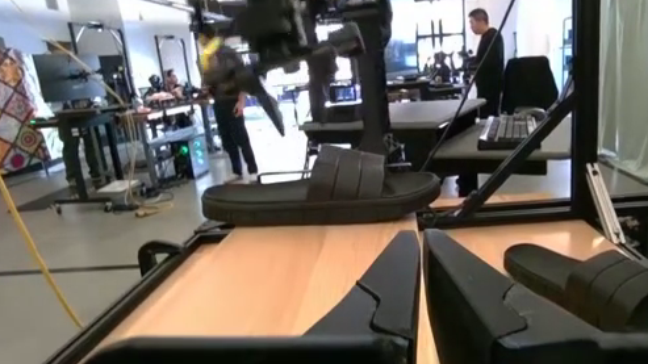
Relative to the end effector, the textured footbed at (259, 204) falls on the left.
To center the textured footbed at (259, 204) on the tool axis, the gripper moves 14 cm to the left and 14 cm down.
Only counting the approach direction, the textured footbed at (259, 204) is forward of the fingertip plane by 33 cm.
